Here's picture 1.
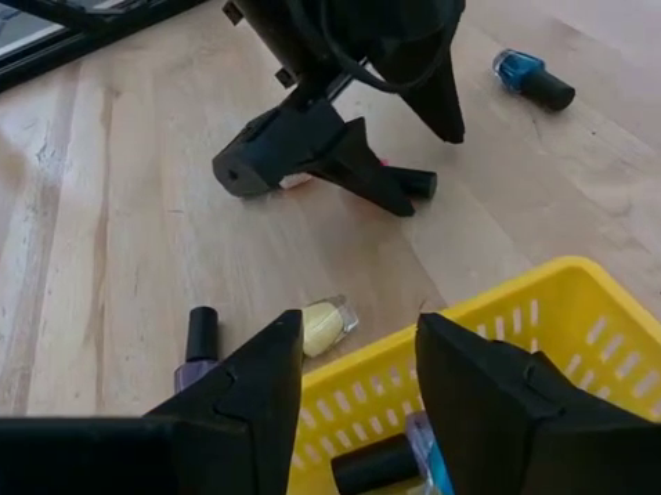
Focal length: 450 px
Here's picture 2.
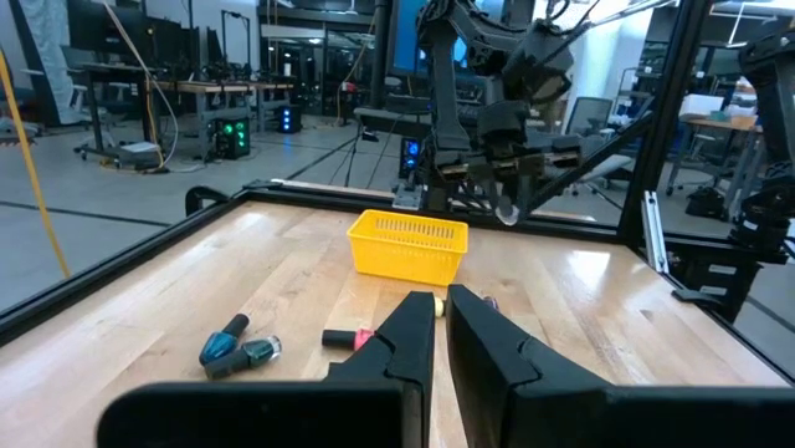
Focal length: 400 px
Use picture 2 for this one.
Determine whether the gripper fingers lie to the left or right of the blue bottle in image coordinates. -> Right.
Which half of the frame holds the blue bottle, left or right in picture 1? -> Right.
